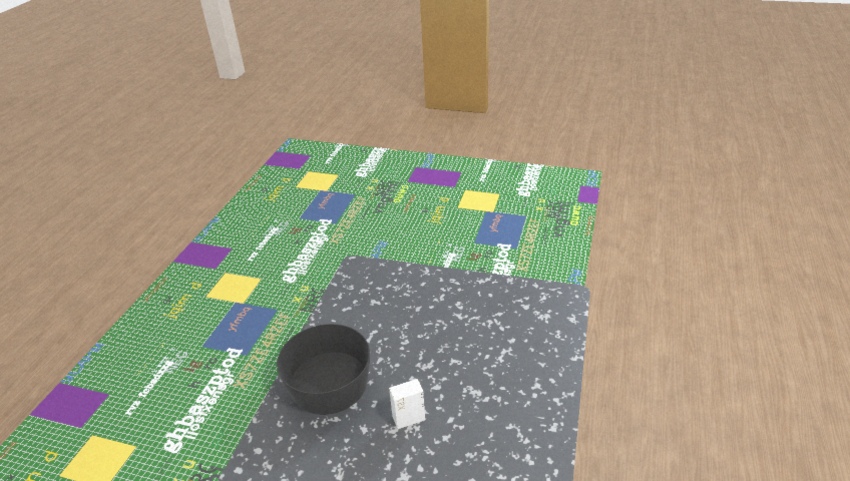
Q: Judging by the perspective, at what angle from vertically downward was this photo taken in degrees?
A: About 53 deg
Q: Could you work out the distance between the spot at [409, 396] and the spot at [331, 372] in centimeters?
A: About 16cm
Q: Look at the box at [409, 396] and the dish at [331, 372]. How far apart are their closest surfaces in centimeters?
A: About 5cm
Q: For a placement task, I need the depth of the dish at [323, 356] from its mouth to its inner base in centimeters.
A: About 5cm
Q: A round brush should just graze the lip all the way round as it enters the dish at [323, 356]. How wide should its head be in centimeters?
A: About 12cm
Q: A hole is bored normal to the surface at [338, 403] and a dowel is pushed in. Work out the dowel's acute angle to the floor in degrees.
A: About 11 deg
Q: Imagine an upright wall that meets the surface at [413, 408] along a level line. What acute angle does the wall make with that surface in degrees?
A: About 0 deg
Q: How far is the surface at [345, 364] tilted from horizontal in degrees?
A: About 0 deg
